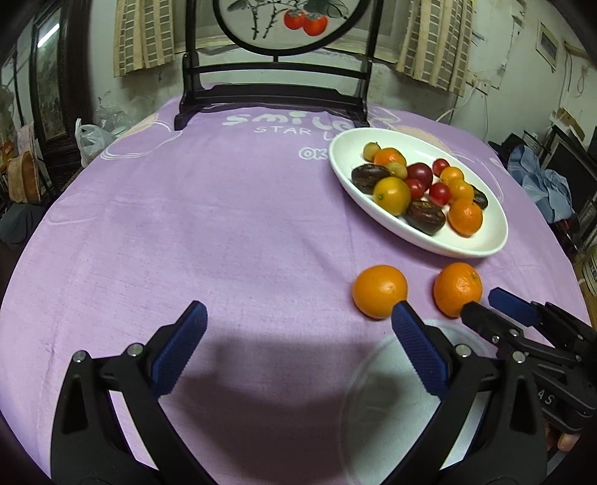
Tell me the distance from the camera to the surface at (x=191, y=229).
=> 0.189 metres
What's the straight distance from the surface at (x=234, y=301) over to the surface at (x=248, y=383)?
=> 0.059 metres
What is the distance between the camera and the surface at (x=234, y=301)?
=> 0.153 metres
